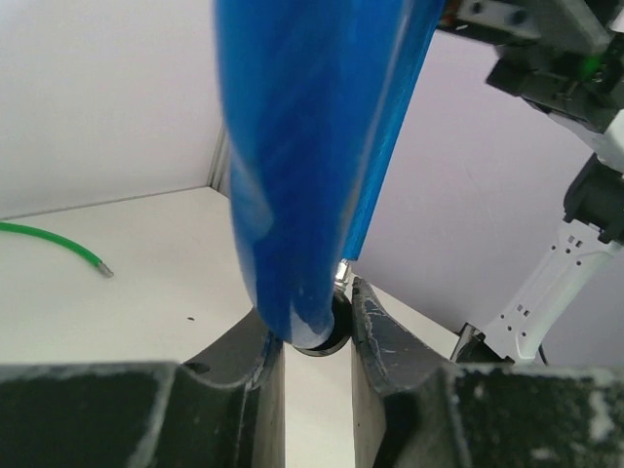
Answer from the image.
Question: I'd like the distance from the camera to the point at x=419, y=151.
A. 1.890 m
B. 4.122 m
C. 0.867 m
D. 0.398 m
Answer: C

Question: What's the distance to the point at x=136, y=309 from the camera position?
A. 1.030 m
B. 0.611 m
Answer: B

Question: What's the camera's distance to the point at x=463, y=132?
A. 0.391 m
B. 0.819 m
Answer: B

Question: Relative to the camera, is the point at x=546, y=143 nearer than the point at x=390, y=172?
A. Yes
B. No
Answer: A

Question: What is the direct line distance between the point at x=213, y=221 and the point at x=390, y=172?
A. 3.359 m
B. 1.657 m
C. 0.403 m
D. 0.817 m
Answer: C

